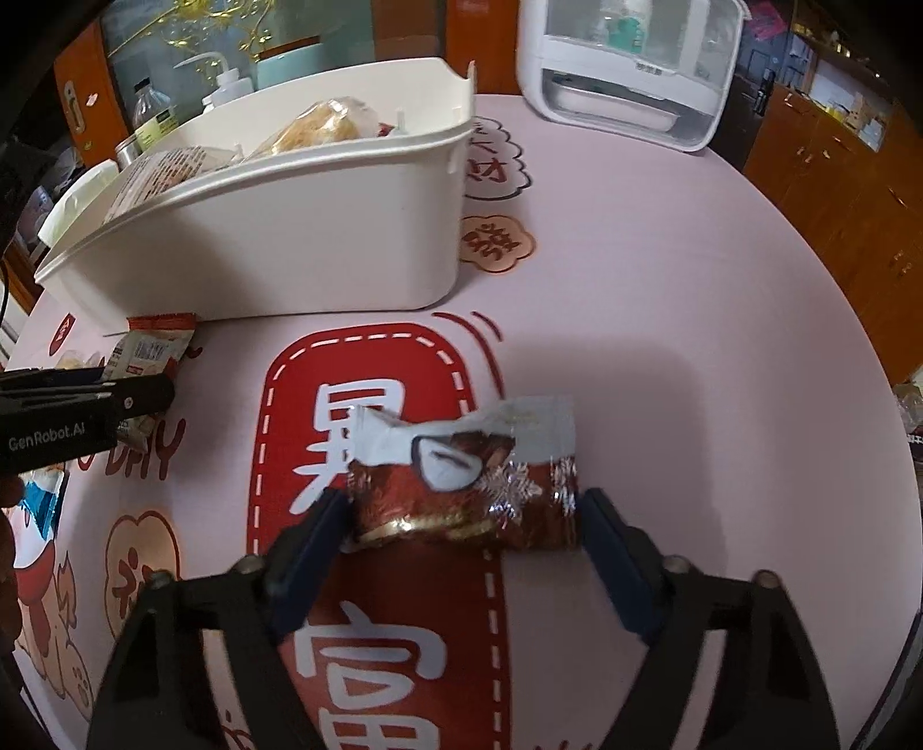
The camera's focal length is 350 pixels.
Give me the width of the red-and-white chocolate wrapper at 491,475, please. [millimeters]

40mm

